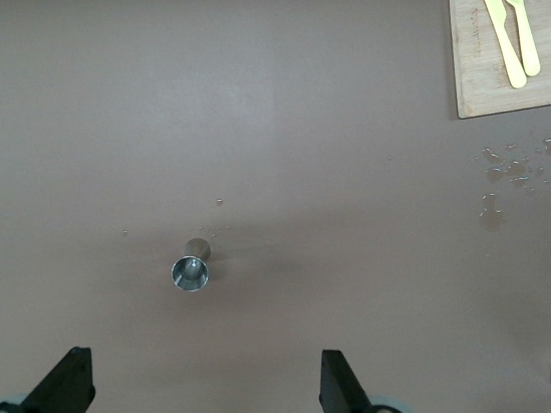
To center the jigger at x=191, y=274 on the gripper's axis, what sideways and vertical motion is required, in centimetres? 4.7 cm to the left / 6.0 cm down
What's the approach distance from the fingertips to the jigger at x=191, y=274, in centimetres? 36.2 cm
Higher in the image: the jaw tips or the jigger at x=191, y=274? The jigger at x=191, y=274
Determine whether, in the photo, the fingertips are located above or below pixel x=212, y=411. Above
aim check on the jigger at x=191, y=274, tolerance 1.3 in Nope
